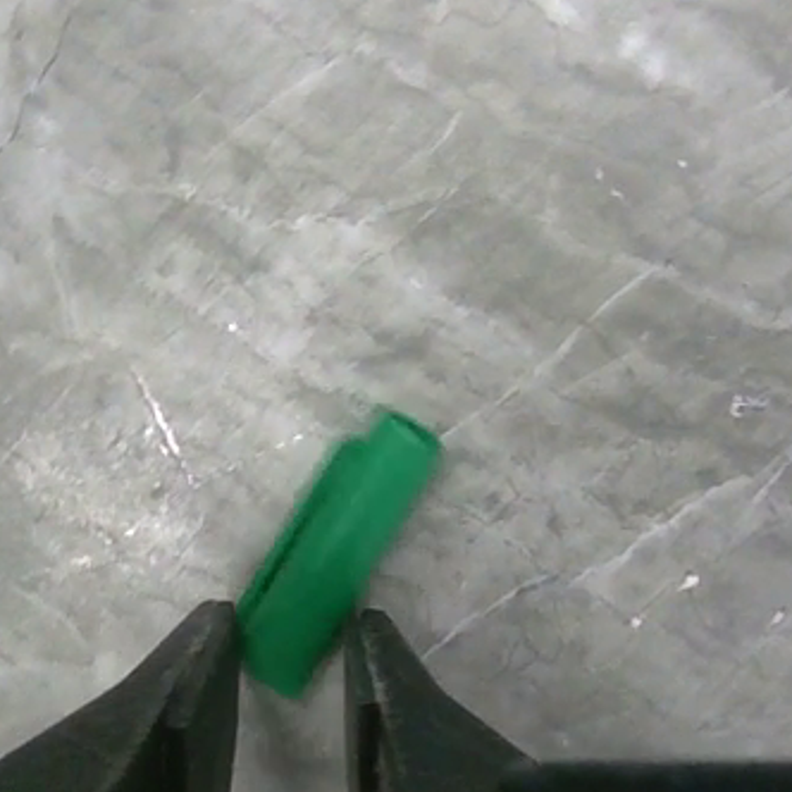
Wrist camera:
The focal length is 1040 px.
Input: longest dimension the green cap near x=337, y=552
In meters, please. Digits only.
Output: 0.045
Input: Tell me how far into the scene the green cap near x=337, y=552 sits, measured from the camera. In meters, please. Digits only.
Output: 0.144
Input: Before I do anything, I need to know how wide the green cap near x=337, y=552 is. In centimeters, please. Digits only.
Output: 1.4
